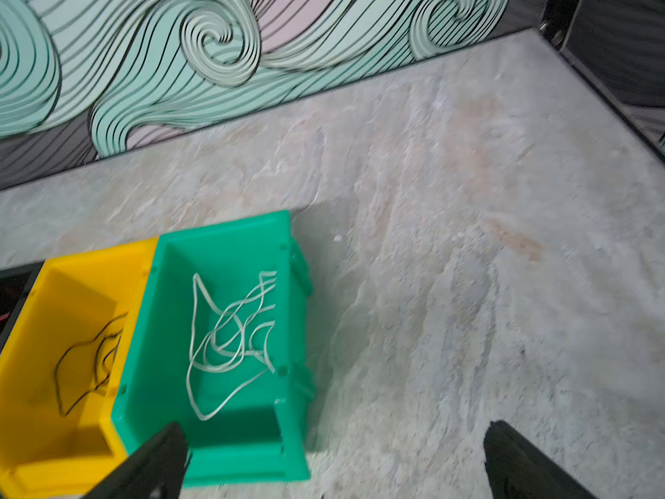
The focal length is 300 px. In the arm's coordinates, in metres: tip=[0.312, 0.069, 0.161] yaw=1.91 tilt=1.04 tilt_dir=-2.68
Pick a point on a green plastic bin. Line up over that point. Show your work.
Green plastic bin: at (247, 444)
Spot straight below the gripper: (372, 454)
Offset right in the image ≈ -0.080 m
Offset up in the image ≈ 0.005 m
Image right, in the arm's axes = (cos(yaw), sin(yaw)) = (cos(1.91), sin(1.91)) = (-0.333, 0.943)
Image up, in the arm's axes = (-sin(yaw), cos(yaw)) = (-0.943, -0.333)
Move = offset right × image right + offset up × image up = -0.080 × (-0.333, 0.943) + 0.005 × (-0.943, -0.333) = (0.022, -0.077) m
Goal = tip + move = (0.312, 0.069) + (0.022, -0.077) = (0.334, -0.008) m
Length of the move = √(0.022² + (-0.077)²) = 0.080 m
Lined up before the move (within 0.02 m)? 0.080 ≥ 0.02, so no
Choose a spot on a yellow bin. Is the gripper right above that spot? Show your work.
Yellow bin: at (47, 446)
Spot straight below the gripper: (372, 454)
Offset right in the image ≈ -0.275 m
Offset up in the image ≈ 0.007 m
Image right, in the arm's axes = (cos(yaw), sin(yaw)) = (cos(1.91), sin(1.91)) = (-0.333, 0.943)
Image up, in the arm's axes = (-sin(yaw), cos(yaw)) = (-0.943, -0.333)
Move = offset right × image right + offset up × image up = -0.275 × (-0.333, 0.943) + 0.007 × (-0.943, -0.333) = (0.085, -0.262) m
Goal = tip + move = (0.312, 0.069) + (0.085, -0.262) = (0.397, -0.193) m
Length of the move = √(0.085² + (-0.262)²) = 0.275 m
Lined up (within 0.02 m)? 0.275 ≥ 0.02, so no
